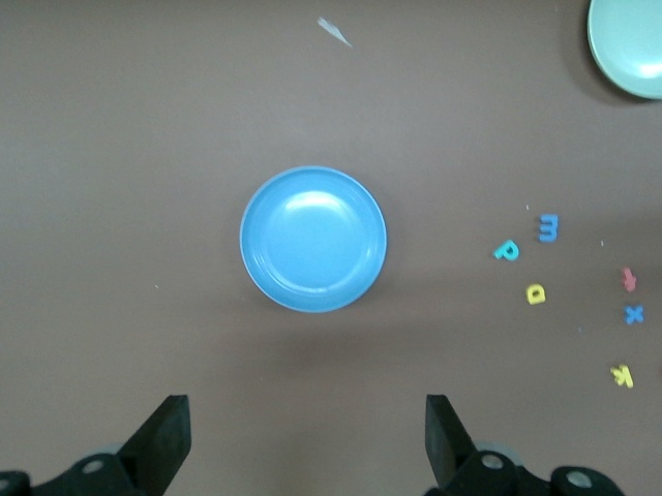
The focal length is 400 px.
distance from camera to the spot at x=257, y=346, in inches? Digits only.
23.0
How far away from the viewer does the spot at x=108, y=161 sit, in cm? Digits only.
55.1
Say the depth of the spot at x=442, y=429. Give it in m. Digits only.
0.124
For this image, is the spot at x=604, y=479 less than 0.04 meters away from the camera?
No
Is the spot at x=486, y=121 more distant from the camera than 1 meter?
No
